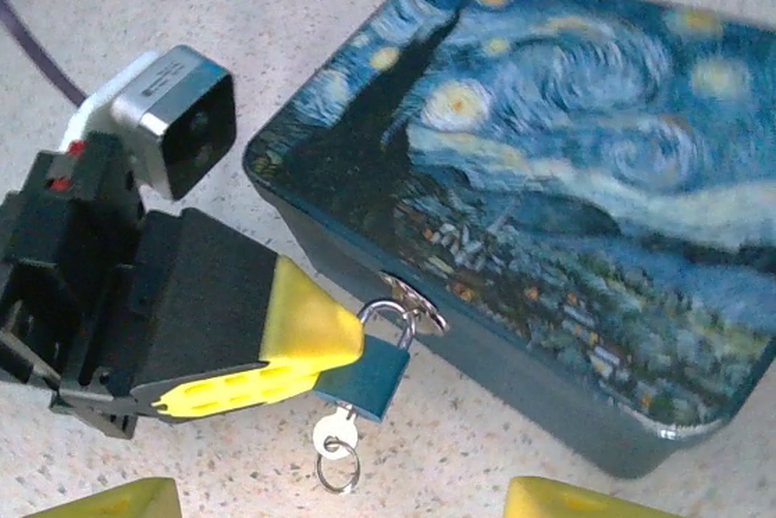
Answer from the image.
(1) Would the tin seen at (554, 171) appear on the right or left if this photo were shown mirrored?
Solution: Left.
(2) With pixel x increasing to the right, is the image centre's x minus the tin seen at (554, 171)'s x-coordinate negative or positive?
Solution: Negative.
